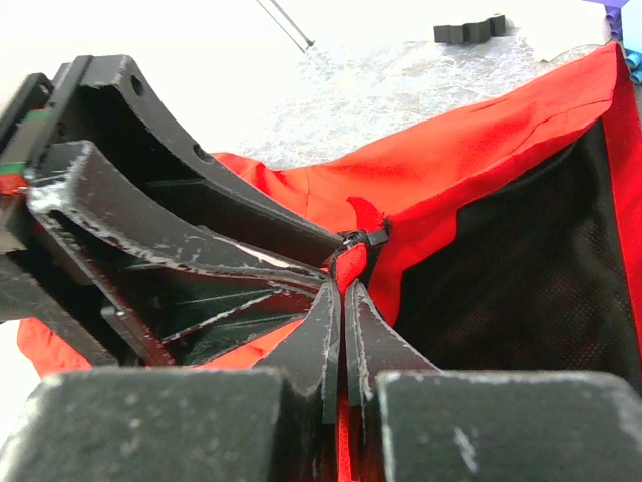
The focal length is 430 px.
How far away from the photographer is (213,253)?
0.488ft

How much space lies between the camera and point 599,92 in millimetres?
242

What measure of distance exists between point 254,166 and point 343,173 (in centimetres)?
14.1

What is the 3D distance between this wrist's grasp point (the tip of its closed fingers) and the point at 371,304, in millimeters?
30

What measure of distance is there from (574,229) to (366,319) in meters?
0.233

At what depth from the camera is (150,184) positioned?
0.164m

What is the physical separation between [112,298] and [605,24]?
39.2 cm

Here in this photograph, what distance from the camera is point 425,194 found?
0.360m

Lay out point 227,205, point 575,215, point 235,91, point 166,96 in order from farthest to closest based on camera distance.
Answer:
point 235,91 → point 166,96 → point 575,215 → point 227,205

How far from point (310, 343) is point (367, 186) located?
1.114 feet

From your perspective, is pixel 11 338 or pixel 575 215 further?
pixel 11 338

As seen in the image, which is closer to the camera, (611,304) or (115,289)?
(115,289)

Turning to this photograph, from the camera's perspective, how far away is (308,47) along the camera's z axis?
811mm

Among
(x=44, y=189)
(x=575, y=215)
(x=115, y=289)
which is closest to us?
(x=44, y=189)

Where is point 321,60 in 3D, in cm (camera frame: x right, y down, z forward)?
(0.2, -29.1, 70.1)

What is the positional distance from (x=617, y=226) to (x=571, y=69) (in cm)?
11.5

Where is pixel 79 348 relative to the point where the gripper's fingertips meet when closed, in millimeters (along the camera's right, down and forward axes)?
(-92, 21, 7)

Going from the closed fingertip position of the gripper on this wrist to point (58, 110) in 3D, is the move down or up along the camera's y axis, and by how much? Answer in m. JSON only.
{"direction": "up", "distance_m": 0.055}

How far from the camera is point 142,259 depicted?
140mm

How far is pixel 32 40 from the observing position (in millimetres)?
644

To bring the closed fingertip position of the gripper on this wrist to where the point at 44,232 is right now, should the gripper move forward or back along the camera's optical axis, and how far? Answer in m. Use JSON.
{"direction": "back", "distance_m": 0.028}

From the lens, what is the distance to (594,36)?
1.108ft

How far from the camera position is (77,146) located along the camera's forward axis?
119 millimetres

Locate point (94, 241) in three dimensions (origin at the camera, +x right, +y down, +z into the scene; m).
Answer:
(-0.064, 0.000, 0.127)

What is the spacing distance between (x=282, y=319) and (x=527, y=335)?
6.62 inches

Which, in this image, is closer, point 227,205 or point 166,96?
point 227,205

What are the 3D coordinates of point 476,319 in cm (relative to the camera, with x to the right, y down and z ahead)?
(10.8, 5.5, 29.3)
